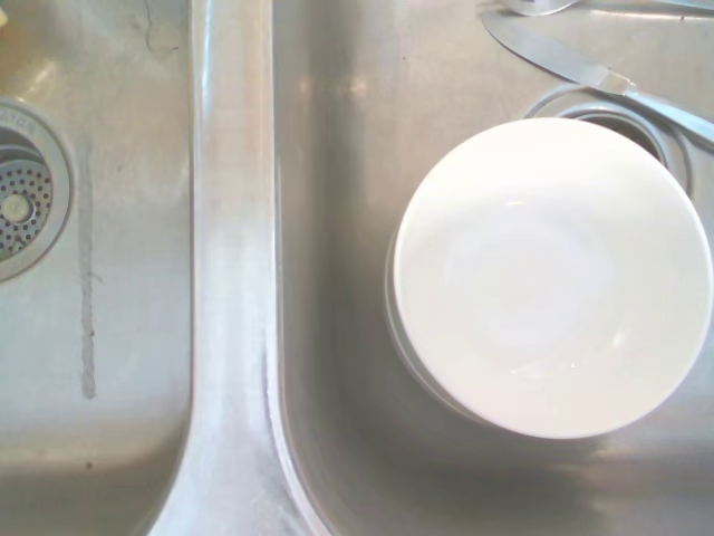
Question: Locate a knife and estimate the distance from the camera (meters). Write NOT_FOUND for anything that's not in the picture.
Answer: 558,54, 0.45m

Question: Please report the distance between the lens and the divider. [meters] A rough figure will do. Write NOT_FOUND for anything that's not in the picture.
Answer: 0.23m

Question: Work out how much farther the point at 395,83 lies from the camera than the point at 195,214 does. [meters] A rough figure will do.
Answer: 0.21m

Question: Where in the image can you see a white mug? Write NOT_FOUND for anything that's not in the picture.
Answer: NOT_FOUND

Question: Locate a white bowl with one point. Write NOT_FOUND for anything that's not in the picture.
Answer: 552,275

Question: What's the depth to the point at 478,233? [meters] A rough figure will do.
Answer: 0.35m

